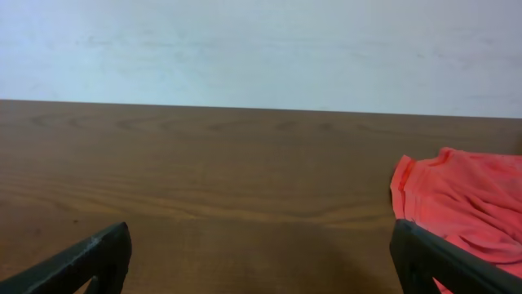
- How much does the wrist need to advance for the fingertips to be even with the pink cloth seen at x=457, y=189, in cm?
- 22.7 centimetres
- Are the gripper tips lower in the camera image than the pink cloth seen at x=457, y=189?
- yes
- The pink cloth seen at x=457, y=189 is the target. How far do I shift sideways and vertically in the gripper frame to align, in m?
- 0.267 metres to the right and 0.128 metres down
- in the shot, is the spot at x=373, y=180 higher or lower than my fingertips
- higher
